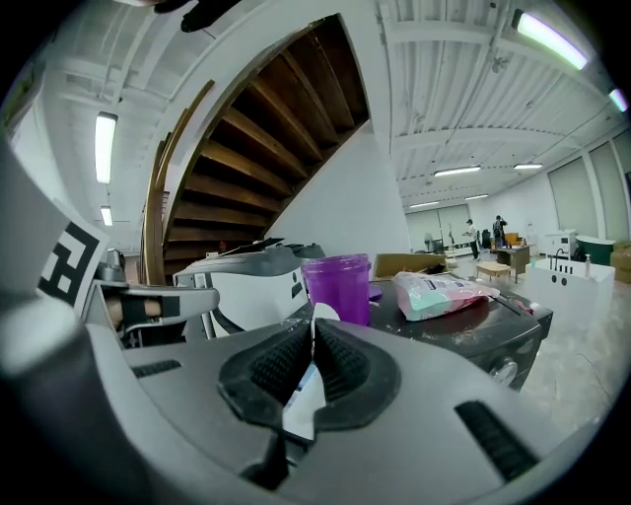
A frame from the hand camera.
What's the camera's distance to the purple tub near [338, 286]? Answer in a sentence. The purple tub near [338, 286] appears at a camera distance of 29.4 centimeters.
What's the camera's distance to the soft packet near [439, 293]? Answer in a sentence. The soft packet near [439, 293] appears at a camera distance of 26.6 centimeters.
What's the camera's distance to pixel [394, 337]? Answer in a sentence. Pixel [394, 337] appears at a camera distance of 7.2 centimeters.
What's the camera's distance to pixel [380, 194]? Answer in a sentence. Pixel [380, 194] appears at a camera distance of 150.8 centimeters.
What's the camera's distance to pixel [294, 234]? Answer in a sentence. Pixel [294, 234] appears at a camera distance of 182.9 centimeters.
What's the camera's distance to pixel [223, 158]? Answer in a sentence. Pixel [223, 158] appears at a camera distance of 90.0 centimeters.
